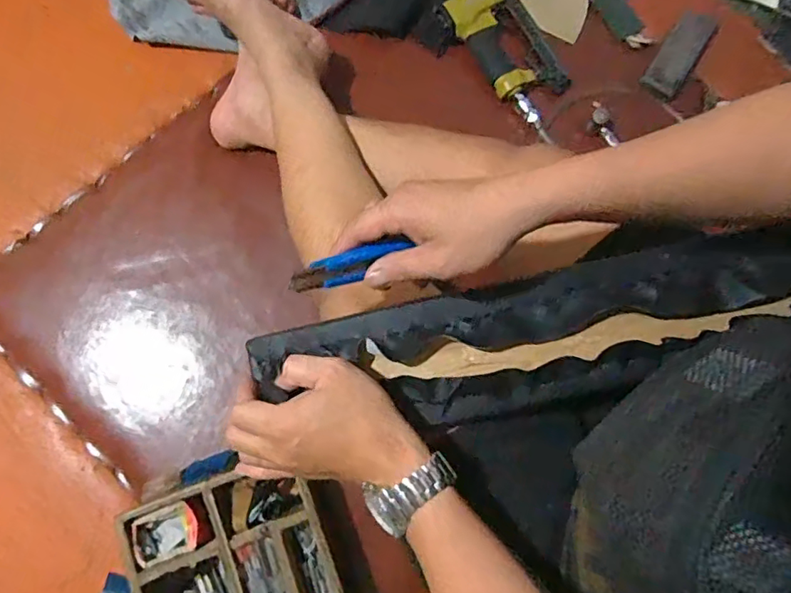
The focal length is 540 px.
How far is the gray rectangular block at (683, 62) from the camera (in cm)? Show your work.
Edges: (703, 13), (654, 94)
Real size ≈ 14.0 cm
Apparent size = √((703 − 654)² + (94 − 13)²) = 95 px
Distance from the camera = focal length × real size / apparent size = 540 × 14.0 / 95 = 79.6 cm
